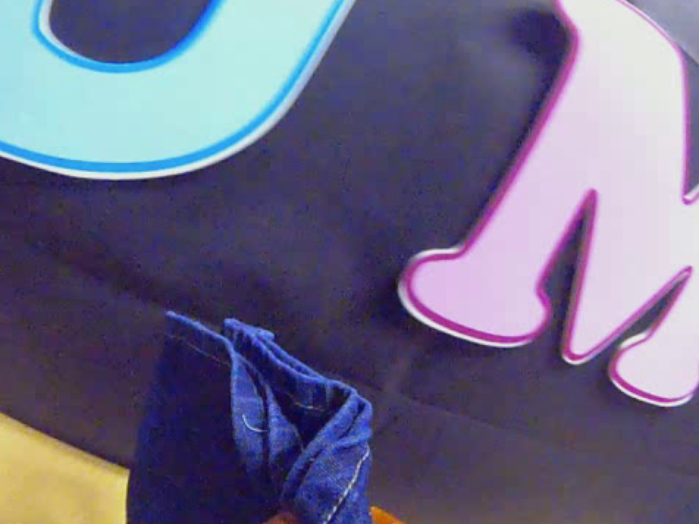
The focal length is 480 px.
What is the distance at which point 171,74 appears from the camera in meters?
0.257

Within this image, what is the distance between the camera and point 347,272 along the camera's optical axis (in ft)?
1.044

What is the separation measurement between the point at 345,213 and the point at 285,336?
0.111 metres

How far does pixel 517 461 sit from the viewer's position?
0.398 m

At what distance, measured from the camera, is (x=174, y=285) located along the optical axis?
0.312m

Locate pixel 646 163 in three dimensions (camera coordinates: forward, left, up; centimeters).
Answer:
(30.9, -23.2, 9.2)

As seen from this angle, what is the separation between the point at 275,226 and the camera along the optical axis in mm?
304

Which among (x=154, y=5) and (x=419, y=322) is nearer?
(x=154, y=5)

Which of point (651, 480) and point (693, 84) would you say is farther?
point (651, 480)

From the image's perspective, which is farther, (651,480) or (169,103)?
(651,480)

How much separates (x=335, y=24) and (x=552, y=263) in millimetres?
242

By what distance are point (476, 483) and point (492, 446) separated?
0.053m

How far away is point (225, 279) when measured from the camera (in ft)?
1.027

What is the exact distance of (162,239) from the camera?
29.9 centimetres

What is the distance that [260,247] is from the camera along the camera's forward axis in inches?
12.11

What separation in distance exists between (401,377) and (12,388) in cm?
34.1

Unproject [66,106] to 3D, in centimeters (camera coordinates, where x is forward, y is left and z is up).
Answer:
(25.2, 18.2, 12.0)

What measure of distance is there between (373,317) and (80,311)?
0.223 m

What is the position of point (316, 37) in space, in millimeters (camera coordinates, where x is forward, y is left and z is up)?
(262, 20, 160)

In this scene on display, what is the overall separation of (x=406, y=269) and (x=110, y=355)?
0.785 ft

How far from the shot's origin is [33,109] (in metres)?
0.248
